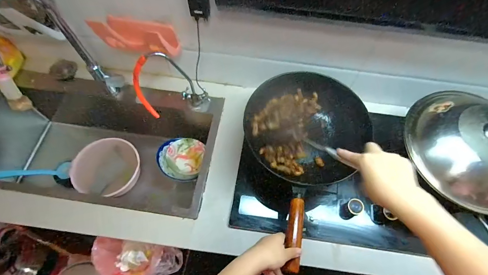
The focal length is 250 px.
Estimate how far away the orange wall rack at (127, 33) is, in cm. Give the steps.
Opposite edges: (91, 29), (180, 42)
True size ≈ 25.3 cm
Size in the image = √((180 − 91)² + (42 − 29)²) = 90 px
Distance = focal length × true size / size in the image = 250 × 25.3 / 90 = 70.3 cm
